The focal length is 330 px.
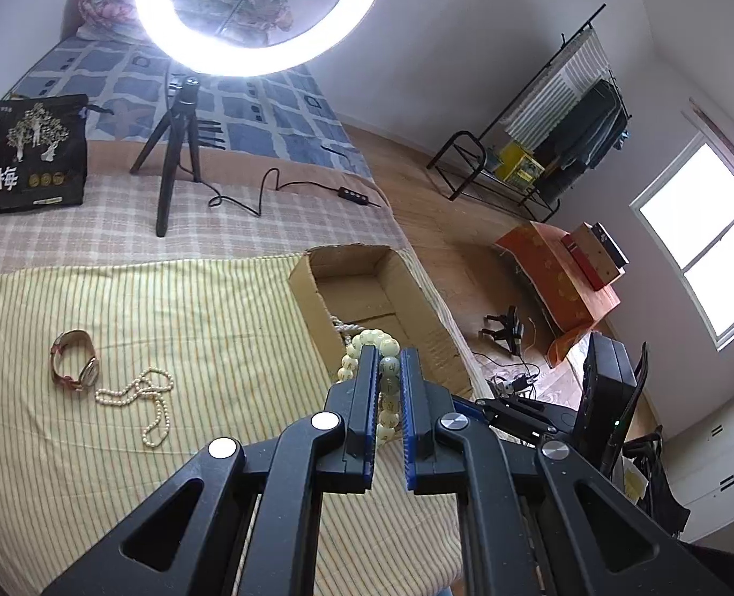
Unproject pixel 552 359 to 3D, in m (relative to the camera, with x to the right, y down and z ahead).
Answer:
(0.928, 0.325, 1.460)

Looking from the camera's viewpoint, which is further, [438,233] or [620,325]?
[620,325]

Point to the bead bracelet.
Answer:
[390,368]

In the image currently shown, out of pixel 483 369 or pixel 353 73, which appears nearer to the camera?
pixel 483 369

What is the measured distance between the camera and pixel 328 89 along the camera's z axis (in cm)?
150.5

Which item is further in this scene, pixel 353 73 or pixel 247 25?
pixel 353 73

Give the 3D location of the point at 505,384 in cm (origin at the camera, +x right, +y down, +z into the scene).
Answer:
(49.7, 32.1, 109.8)

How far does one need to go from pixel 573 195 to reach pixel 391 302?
10.430ft

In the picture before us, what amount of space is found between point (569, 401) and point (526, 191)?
1658mm

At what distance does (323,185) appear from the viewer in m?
0.635

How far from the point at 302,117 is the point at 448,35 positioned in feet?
4.179

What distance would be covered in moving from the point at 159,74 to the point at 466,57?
1.743 meters

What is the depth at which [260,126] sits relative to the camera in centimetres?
67.4

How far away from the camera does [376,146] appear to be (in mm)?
1784

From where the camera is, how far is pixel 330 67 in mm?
1389

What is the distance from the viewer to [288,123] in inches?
29.48

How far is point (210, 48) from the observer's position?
0.808 ft

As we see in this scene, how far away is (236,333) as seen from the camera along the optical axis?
0.360 meters
